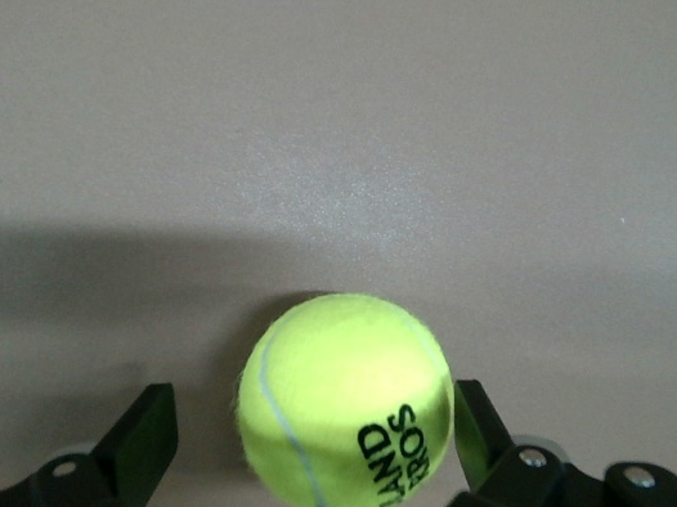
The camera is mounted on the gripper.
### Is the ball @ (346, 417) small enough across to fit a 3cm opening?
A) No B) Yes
A

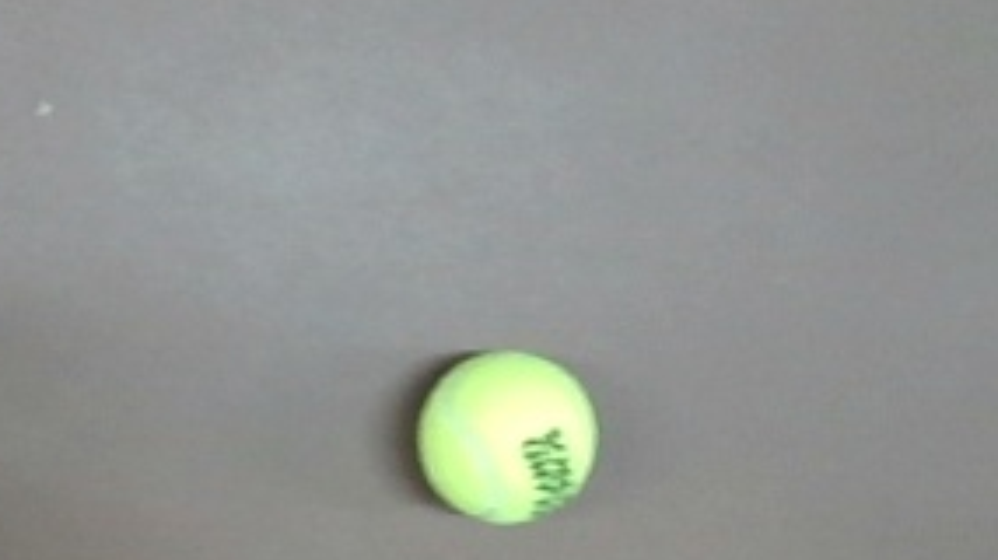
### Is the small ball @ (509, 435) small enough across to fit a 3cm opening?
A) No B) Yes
A

